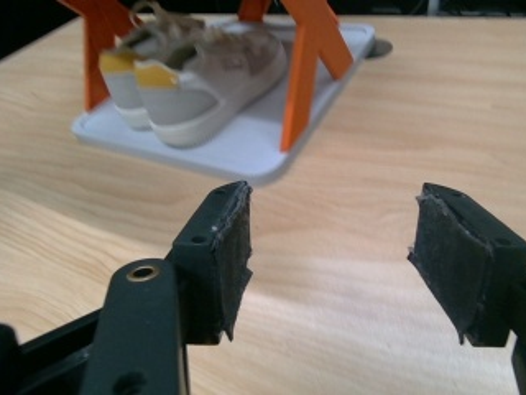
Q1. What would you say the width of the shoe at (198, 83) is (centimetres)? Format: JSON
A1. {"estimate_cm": 6.9}

